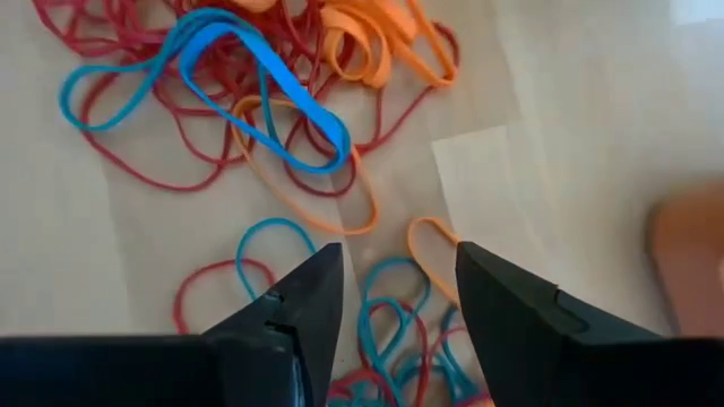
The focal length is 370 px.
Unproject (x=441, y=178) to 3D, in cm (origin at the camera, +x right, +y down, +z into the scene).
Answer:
(3.7, -1.1, 16.8)

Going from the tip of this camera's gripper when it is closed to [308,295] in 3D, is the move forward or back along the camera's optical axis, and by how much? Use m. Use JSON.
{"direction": "back", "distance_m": 0.038}

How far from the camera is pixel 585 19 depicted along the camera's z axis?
0.595 feet

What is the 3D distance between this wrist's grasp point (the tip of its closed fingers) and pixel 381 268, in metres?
0.054

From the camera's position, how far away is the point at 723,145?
0.182m

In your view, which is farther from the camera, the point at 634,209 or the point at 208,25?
the point at 634,209

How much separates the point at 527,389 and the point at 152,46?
183 mm

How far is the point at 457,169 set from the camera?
0.169 m

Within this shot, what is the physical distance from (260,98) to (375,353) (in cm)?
11.8

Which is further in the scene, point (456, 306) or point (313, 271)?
point (456, 306)

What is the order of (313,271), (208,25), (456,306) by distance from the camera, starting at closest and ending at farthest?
(313,271) < (208,25) < (456,306)

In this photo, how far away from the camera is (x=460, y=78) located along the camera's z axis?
173 millimetres

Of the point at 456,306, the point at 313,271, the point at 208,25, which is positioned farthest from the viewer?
the point at 456,306

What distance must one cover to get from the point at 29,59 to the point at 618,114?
0.273 metres

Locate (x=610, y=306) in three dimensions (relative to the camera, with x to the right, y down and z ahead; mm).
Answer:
(116, 49, 170)

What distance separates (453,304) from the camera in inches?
6.42

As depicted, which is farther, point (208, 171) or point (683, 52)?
point (683, 52)

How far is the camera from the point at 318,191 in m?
0.162

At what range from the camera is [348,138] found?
14.6 cm

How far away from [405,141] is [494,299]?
101 millimetres

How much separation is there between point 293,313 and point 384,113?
12.2cm

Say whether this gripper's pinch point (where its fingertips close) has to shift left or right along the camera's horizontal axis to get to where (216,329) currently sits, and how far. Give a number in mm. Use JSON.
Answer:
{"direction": "left", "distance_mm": 34}

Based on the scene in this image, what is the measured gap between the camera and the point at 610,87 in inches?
7.06

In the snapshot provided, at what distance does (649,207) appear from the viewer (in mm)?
175

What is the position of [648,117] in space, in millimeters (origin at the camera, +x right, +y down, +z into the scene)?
(142, -43, 180)

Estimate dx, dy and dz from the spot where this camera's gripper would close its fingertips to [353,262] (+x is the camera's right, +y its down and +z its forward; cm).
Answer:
(-1.4, 0.8, 5.2)
